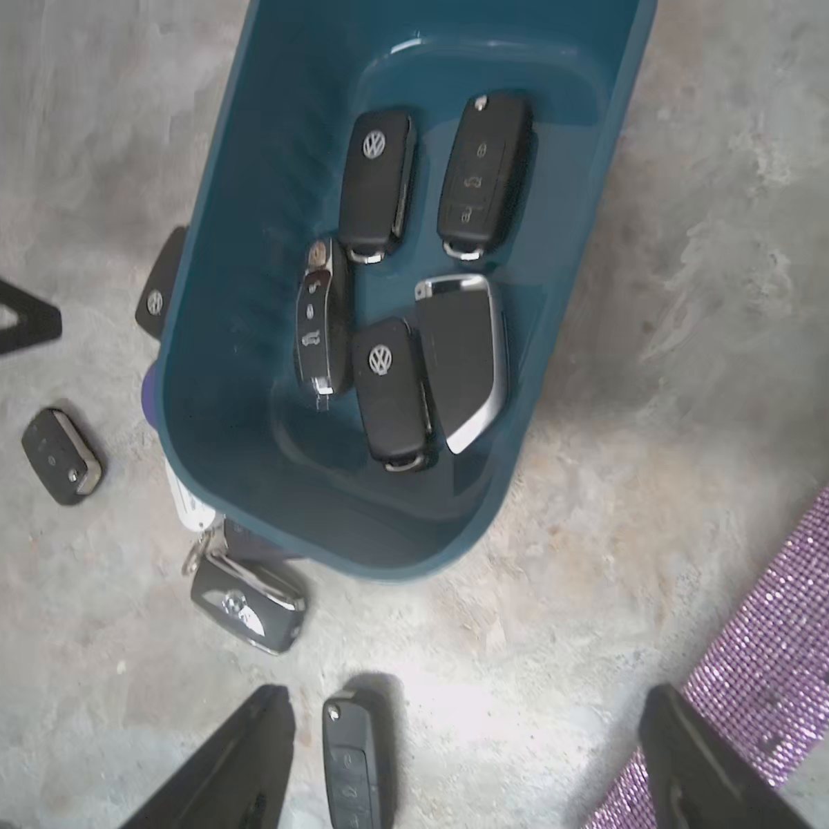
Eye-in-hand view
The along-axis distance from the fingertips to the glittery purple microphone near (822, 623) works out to 0.047 m.
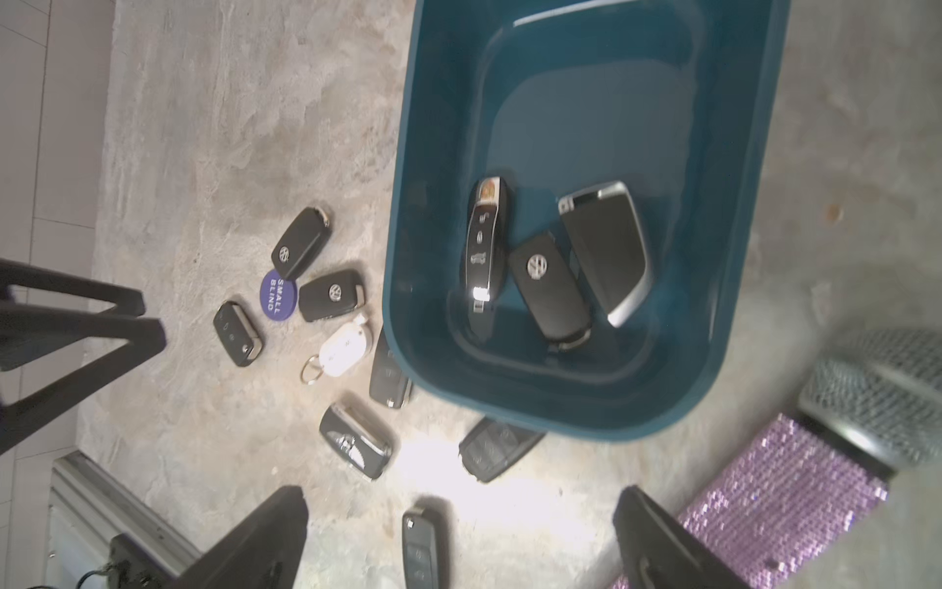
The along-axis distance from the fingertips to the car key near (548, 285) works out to 0.131 m.
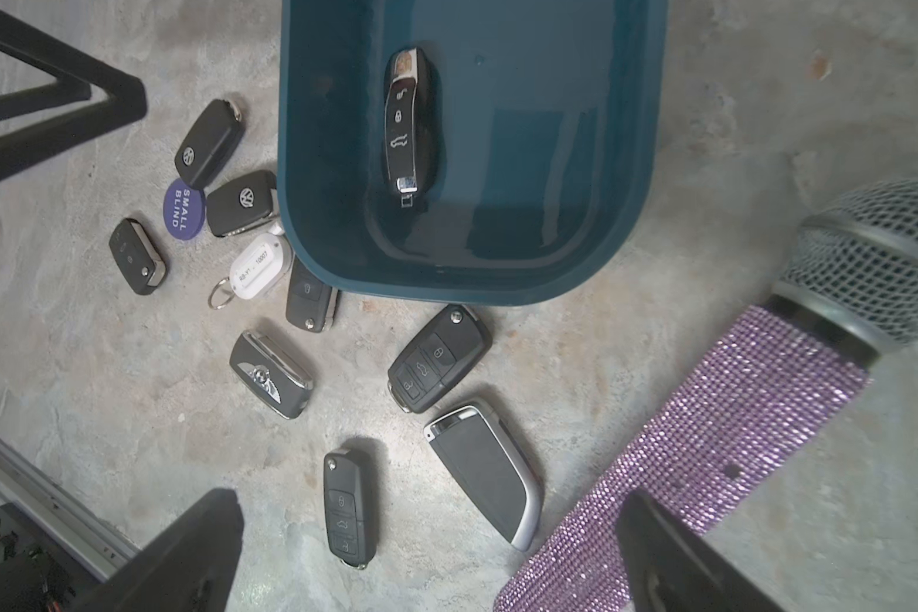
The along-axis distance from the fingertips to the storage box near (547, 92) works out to 0.168 m.
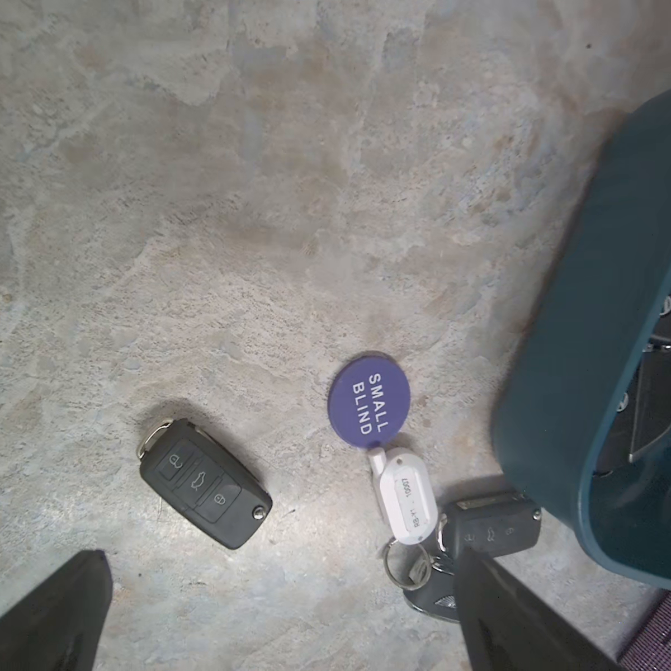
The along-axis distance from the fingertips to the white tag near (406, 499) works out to 0.086 m.
